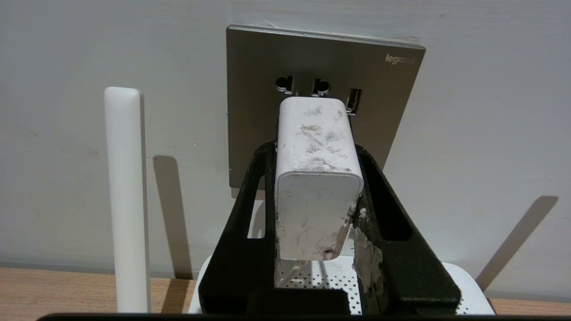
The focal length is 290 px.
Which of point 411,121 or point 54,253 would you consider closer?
point 411,121

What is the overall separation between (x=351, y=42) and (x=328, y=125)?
0.04 metres

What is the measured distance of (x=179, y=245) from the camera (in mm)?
207

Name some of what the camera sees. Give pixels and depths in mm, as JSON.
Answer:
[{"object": "grey wall socket", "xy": [254, 102], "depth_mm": 143}, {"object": "adapter", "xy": [318, 178], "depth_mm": 100}]

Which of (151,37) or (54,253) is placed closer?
(151,37)

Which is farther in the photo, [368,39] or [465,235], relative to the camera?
[465,235]

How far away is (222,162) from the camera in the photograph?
17.0 cm

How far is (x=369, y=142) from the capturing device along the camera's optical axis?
157mm

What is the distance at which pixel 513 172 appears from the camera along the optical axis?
176 millimetres

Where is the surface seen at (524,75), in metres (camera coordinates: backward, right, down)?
(-0.144, 0.119, -0.045)

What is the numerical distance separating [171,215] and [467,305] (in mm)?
207

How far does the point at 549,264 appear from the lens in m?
0.22

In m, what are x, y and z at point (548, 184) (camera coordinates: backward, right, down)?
(-0.182, 0.165, 0.012)

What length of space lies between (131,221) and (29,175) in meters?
0.10

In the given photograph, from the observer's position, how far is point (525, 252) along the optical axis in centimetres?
21.6

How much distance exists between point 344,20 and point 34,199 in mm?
214

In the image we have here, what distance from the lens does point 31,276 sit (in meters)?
0.21

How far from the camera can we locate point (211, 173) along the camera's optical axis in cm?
17.4
